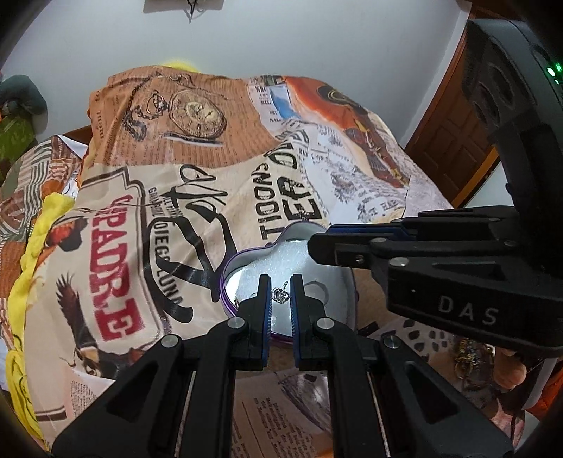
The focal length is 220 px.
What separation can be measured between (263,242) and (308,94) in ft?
1.747

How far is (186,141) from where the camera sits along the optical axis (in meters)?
0.325

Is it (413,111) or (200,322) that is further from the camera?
(413,111)

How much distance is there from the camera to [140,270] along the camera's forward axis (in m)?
0.139

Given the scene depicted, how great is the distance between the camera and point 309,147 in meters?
0.312

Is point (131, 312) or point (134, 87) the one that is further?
point (134, 87)

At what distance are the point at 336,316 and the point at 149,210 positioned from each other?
0.645ft

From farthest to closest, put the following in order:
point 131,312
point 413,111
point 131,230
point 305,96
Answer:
point 413,111 → point 305,96 → point 131,230 → point 131,312

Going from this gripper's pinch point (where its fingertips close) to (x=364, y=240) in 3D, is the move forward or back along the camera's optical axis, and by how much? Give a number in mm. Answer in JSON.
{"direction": "back", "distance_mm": 27}

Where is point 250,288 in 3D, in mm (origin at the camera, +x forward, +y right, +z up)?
(148, -23, -43)

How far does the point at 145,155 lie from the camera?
0.925 ft

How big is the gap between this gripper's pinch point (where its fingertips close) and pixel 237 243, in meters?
0.071

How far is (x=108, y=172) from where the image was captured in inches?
9.86

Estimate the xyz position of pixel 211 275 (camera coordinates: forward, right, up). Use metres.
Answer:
(0.162, -0.056, -0.039)

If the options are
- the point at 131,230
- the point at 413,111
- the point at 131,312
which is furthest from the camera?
the point at 413,111

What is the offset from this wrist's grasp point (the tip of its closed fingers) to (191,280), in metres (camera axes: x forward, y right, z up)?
(0.024, -0.070, -0.007)

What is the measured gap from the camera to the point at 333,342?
2.62 inches

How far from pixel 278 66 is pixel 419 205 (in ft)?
3.961

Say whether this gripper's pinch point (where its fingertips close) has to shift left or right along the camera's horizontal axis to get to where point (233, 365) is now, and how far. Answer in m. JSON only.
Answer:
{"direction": "left", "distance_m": 0.017}

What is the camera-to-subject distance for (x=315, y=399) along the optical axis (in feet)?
0.388

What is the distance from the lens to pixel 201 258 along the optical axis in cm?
16.5

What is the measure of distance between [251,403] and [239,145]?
39.6 centimetres

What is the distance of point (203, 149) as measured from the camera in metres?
0.344

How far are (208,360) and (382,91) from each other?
189.7 cm

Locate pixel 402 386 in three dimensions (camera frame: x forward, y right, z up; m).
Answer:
(0.043, 0.035, -0.047)

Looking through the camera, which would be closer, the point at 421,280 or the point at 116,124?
the point at 421,280

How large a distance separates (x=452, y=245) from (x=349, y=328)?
0.051 m
